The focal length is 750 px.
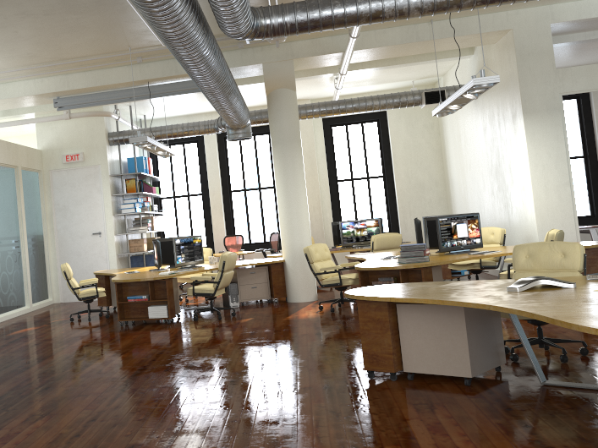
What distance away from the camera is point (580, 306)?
533 centimetres

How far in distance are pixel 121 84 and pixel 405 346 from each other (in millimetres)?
8326

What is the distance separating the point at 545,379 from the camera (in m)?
6.55

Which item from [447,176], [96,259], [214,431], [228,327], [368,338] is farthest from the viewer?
[447,176]

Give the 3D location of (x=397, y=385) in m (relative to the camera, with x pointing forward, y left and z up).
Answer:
(6.66, -0.78, -1.33)

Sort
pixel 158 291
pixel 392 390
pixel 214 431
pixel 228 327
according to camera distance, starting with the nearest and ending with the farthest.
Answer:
pixel 214 431
pixel 392 390
pixel 228 327
pixel 158 291

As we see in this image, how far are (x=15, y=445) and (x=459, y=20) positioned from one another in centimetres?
1033

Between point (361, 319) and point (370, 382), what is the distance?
536 millimetres

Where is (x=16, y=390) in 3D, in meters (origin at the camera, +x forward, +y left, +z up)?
(7.03, 2.72, -1.65)

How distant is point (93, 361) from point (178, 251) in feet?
14.8

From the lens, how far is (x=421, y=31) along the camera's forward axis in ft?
42.7

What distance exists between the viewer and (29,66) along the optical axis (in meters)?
12.0

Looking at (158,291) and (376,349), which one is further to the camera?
(158,291)

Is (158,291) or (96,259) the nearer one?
(158,291)

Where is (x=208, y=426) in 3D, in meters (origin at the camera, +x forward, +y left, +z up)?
(5.52, 0.65, -1.47)

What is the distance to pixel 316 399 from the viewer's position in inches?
246

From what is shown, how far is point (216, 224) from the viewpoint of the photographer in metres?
20.0

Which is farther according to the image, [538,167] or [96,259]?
[96,259]

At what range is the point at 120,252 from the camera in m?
16.7

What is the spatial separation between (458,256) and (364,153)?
9.58 m

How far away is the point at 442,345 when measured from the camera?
21.7 feet

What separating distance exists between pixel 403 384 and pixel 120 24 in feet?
21.2

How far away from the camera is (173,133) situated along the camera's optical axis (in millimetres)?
16485
